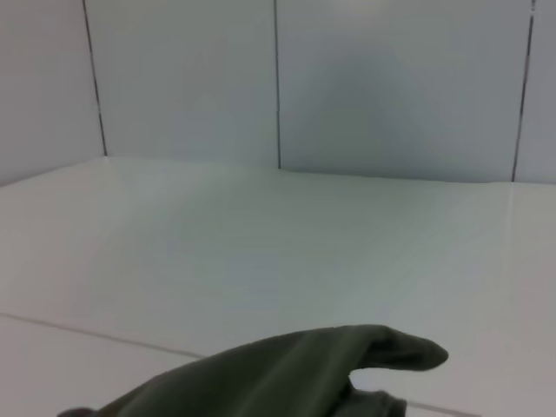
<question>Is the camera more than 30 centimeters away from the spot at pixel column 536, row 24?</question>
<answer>Yep.</answer>
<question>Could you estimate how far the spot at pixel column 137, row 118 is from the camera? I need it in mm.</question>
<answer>1065 millimeters or so.</answer>
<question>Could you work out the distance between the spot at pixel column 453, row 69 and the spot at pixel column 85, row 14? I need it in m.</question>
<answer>0.694 meters</answer>
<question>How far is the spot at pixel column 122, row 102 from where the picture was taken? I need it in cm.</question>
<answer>It's roughly 106.4 centimeters from the lens.</answer>
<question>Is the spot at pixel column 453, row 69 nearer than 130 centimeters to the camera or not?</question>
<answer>Yep.</answer>
